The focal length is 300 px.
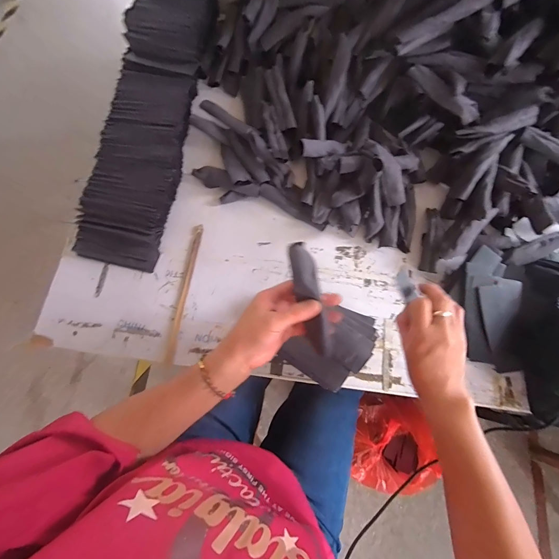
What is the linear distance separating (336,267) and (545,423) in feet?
1.35

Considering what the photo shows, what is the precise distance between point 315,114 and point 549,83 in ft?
1.41

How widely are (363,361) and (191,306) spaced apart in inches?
12.36

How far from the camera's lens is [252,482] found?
1.274 feet

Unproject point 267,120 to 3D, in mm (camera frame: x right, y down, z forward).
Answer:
(-24, -319, 614)

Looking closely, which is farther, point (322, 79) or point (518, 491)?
point (518, 491)

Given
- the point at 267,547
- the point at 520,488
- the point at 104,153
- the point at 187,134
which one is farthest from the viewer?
the point at 520,488

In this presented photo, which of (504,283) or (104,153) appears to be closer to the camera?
(504,283)

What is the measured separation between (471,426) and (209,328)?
410mm

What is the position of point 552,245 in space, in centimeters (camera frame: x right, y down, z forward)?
(50.1, -6.2, 55.8)

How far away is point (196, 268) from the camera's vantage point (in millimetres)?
583

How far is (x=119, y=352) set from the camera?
532 millimetres

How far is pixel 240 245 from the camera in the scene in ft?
1.96

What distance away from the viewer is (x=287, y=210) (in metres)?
0.62

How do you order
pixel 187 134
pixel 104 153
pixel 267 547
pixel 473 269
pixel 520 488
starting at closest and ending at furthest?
pixel 267 547 < pixel 473 269 < pixel 104 153 < pixel 187 134 < pixel 520 488

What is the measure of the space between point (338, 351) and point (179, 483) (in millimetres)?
278

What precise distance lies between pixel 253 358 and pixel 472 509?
0.28m

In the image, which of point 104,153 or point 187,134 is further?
point 187,134

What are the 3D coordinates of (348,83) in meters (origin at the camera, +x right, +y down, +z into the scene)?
(0.146, -0.414, 0.642)

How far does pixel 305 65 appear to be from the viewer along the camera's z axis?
2.113 ft

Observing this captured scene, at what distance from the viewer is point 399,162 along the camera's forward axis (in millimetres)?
587

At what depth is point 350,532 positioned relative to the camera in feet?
3.55

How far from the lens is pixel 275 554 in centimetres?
27.6
